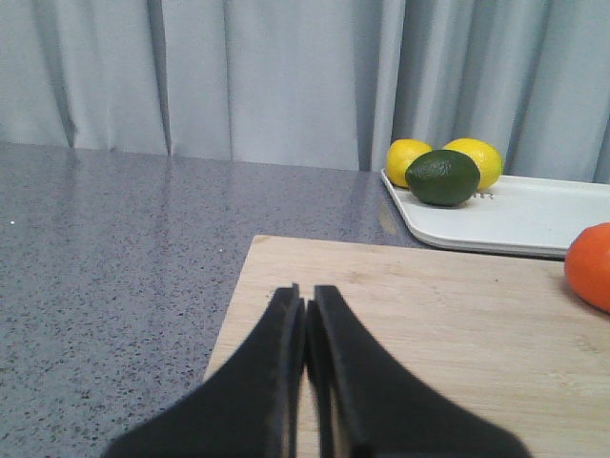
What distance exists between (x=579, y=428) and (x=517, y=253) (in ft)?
0.785

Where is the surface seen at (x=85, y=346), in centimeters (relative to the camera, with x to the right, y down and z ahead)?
(-12.2, 7.7, 26.0)

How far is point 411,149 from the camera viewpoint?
1.953 feet

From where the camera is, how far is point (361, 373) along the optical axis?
77 millimetres

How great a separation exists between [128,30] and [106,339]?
48.6cm

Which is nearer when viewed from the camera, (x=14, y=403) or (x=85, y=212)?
(x=14, y=403)

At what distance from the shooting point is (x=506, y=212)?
1.816ft

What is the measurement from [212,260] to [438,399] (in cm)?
31.9

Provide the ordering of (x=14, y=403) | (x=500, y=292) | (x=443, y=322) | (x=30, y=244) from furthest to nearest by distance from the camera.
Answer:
1. (x=30, y=244)
2. (x=500, y=292)
3. (x=443, y=322)
4. (x=14, y=403)

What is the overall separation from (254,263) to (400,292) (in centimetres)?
10.6

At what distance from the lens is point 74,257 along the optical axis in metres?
0.363

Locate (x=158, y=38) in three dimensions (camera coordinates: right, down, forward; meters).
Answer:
(-0.198, -0.228, 0.635)

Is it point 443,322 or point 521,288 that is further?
point 521,288

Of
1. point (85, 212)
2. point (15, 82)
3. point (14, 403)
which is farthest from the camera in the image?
point (15, 82)

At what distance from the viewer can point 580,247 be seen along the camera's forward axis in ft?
1.054

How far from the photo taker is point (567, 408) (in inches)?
8.78

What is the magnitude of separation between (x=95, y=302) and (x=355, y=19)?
49.8cm

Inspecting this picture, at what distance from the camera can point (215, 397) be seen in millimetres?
70

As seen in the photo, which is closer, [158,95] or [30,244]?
[30,244]

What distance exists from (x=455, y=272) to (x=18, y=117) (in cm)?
63.3

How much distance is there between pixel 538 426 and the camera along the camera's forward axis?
0.211m

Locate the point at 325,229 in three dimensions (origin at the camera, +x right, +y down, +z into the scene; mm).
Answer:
(19, 21, 460)

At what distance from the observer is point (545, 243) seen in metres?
0.467
